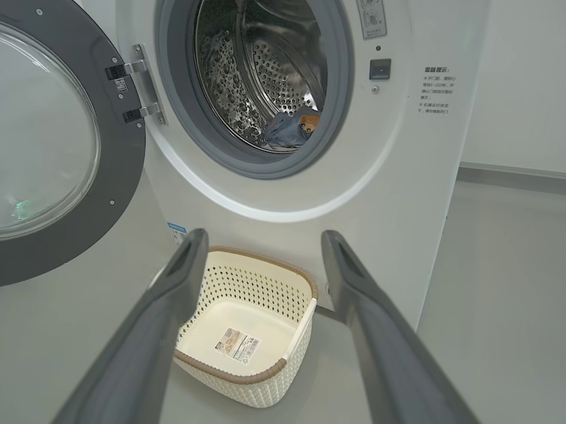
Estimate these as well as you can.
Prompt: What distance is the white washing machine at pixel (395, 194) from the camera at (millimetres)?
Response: 377 mm

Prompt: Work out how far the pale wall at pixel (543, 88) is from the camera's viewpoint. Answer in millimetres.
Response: 743 mm

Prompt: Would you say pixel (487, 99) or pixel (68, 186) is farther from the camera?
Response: pixel (487, 99)

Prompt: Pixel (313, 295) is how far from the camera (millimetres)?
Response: 465 mm

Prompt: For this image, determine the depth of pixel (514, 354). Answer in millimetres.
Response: 510 mm

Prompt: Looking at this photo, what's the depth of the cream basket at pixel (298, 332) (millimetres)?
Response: 402 mm

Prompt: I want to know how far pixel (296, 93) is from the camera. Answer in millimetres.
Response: 711 mm

